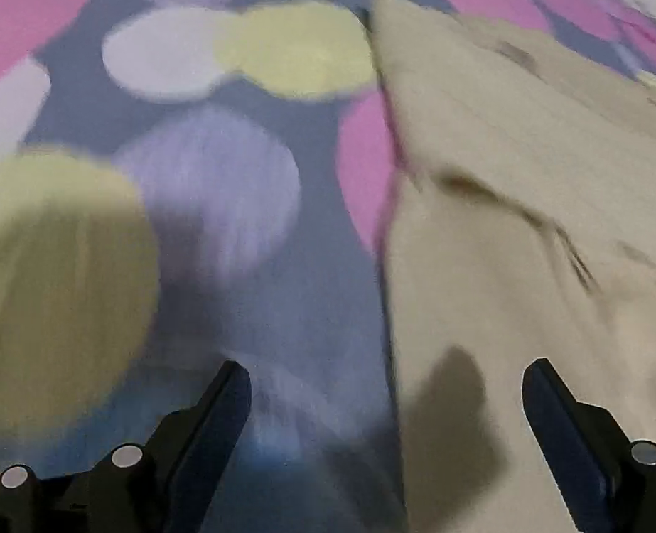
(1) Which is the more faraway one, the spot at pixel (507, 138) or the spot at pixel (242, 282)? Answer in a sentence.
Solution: The spot at pixel (507, 138) is the farther one.
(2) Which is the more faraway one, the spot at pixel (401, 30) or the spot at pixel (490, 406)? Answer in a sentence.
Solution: The spot at pixel (401, 30) is the farther one.
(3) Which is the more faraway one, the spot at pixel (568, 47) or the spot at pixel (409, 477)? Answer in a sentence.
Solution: The spot at pixel (568, 47) is the farther one.
